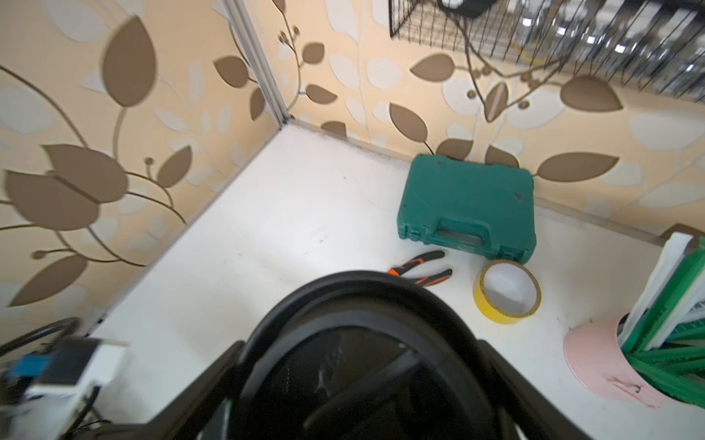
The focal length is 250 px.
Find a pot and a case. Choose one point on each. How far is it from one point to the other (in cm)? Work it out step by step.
Pot: pixel (595, 365), depth ≈ 32.9 cm
Case: pixel (465, 205), depth ≈ 47.4 cm
Difference in the image plane ≈ 23.3 cm
Depth difference = 47.4 - 32.9 = 14.5 cm
Straight-line distance = √(difference in the image plane² + depth difference²) = √(23.3² + 14.5²) = 27.4 cm
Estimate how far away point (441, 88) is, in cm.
48.1
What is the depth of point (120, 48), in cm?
45.4
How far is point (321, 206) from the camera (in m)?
0.588
